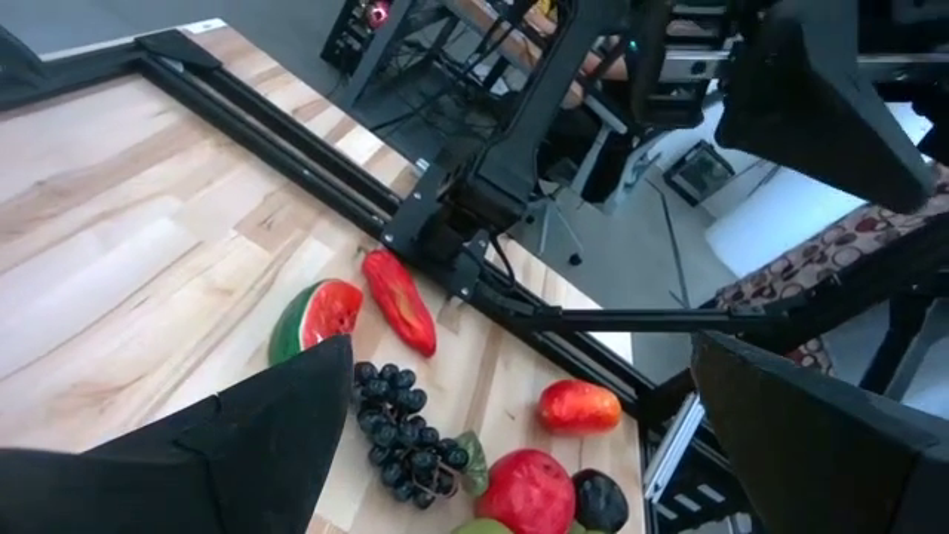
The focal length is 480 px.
[request] Give the distance from the end effector fingertips to the watermelon slice at (318, 318).
[A] 144 mm [B] 326 mm [C] 217 mm [D] 95 mm
[reply] B
[request] Give the distance from the end effector fingertips to the red fruit at (528, 499).
[A] 323 mm [B] 149 mm
[reply] A
